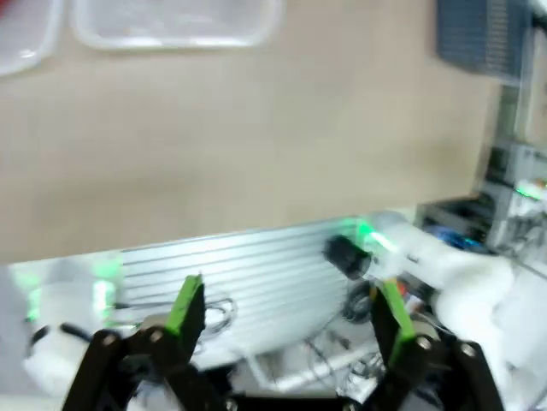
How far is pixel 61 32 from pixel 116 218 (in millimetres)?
266

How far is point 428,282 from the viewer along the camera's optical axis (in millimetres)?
681

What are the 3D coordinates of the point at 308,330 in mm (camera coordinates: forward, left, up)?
(901, -109, -368)

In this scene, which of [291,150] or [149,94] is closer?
[149,94]

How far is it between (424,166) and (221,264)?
50.1cm

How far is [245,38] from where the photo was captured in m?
0.378

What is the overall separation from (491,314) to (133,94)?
762 mm

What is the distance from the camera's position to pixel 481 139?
710mm

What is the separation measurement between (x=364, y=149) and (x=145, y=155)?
1.215 feet

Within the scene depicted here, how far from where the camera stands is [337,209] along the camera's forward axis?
0.566 metres

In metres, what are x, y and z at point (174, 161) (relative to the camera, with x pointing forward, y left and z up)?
(0.405, 0.134, 0.066)

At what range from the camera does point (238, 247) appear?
67.5 centimetres

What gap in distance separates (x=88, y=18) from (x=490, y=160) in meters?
1.875

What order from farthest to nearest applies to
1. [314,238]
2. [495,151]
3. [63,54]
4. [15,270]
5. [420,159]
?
1. [495,151]
2. [314,238]
3. [420,159]
4. [15,270]
5. [63,54]

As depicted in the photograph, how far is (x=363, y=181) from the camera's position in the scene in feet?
1.863

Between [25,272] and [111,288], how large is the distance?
7.37 inches

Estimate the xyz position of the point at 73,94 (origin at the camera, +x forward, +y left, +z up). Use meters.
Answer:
(0.313, 0.249, 0.144)

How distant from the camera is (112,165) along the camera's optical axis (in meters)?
0.368

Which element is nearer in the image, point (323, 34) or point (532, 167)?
point (323, 34)

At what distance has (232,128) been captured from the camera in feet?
1.386

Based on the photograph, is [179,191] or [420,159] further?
[420,159]

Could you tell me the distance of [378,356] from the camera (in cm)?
94.2

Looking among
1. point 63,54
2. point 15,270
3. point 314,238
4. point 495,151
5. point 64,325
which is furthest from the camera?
point 495,151
